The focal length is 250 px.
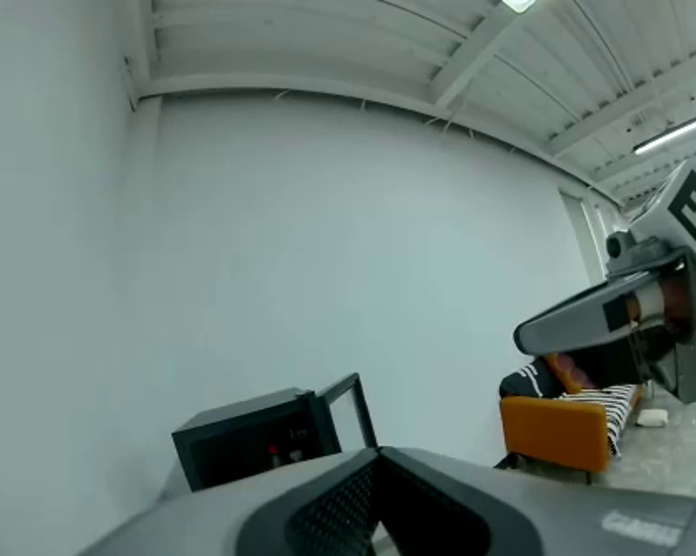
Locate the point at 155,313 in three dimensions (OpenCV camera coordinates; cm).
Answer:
(-79.4, 11.5, 90.4)

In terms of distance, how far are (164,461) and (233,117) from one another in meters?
1.757

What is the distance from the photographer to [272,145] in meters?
1.355

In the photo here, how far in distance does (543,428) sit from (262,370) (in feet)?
5.190

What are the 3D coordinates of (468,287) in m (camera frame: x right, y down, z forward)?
(0.775, 0.040, 1.522)

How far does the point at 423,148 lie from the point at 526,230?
119.5cm

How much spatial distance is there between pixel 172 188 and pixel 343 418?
1.300 m

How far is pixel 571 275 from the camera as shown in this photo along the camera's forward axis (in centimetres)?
219.7

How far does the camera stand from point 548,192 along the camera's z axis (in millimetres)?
2512

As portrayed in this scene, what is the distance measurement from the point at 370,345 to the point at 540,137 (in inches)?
125.15

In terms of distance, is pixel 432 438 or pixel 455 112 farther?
pixel 455 112

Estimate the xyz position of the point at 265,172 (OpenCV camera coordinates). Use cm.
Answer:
(-42.7, -55.9, 128.8)

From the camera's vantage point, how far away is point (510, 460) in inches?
49.70

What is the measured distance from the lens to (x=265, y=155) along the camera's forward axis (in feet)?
4.334

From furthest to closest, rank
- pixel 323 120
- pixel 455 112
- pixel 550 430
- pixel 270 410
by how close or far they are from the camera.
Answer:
pixel 455 112 > pixel 323 120 > pixel 550 430 > pixel 270 410

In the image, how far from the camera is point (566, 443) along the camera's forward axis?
89.1cm

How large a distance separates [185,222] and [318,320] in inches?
30.13

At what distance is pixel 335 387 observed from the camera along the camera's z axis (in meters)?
0.712

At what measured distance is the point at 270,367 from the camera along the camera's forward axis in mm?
995

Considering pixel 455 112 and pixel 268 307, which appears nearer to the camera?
pixel 268 307

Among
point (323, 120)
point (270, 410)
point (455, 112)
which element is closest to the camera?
point (270, 410)

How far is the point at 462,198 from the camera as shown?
1.768 m

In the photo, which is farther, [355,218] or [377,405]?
[355,218]
